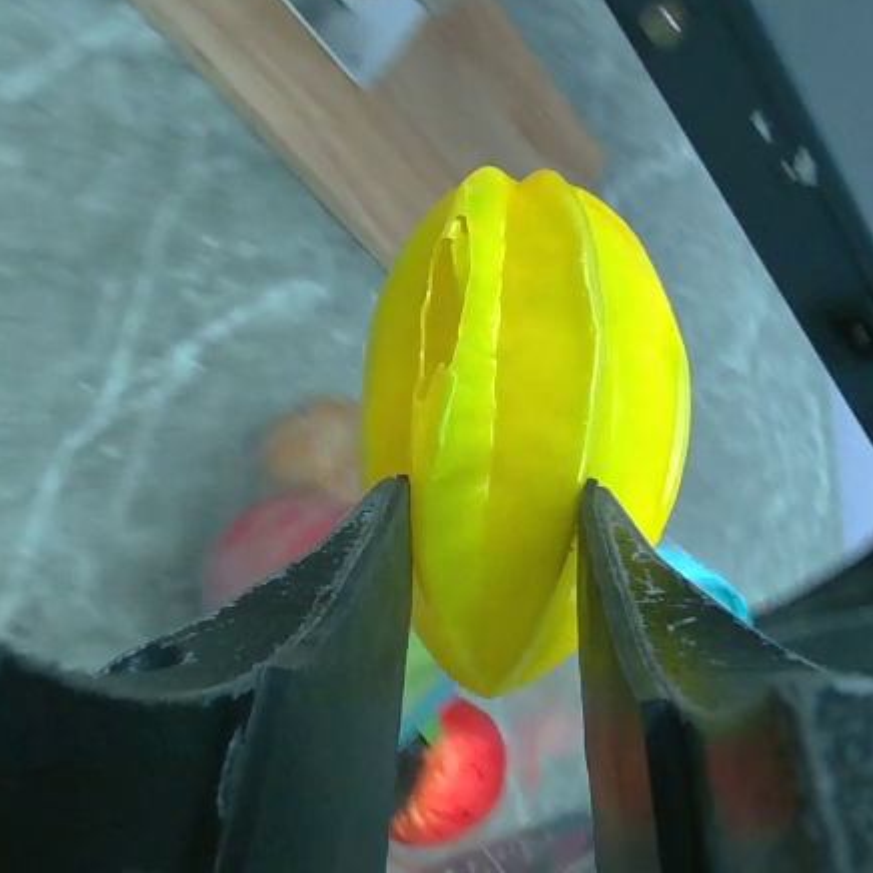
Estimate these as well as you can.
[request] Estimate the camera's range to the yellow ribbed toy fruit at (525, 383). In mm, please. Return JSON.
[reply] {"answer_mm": 141}
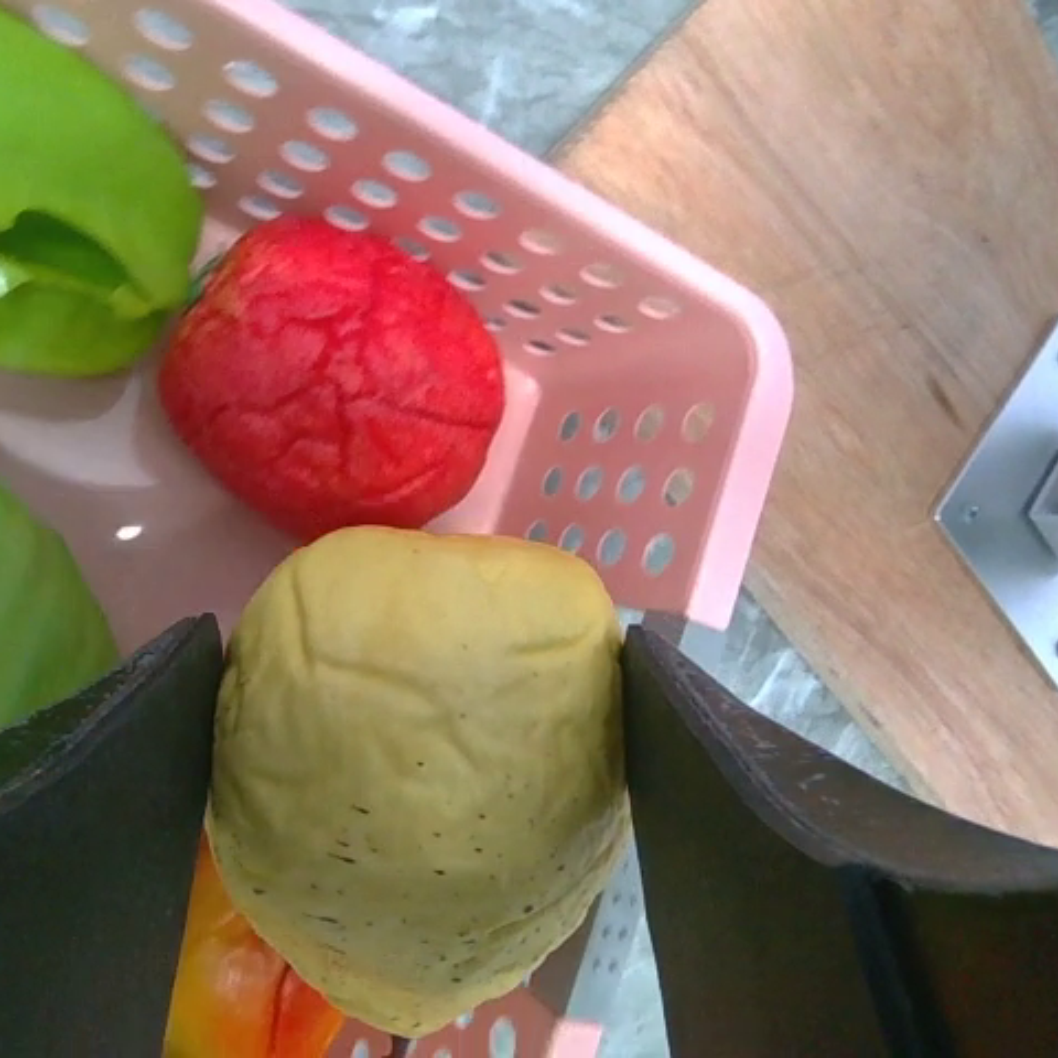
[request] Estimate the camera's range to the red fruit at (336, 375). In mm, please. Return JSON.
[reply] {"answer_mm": 170}
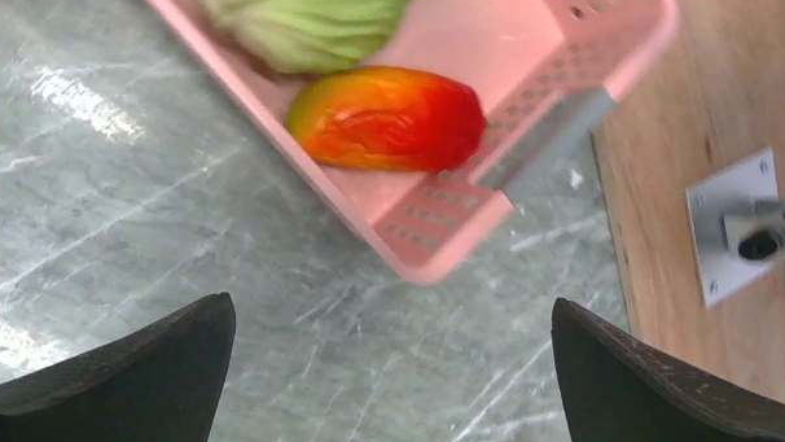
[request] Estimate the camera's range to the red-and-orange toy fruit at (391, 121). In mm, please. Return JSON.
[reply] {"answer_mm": 272}
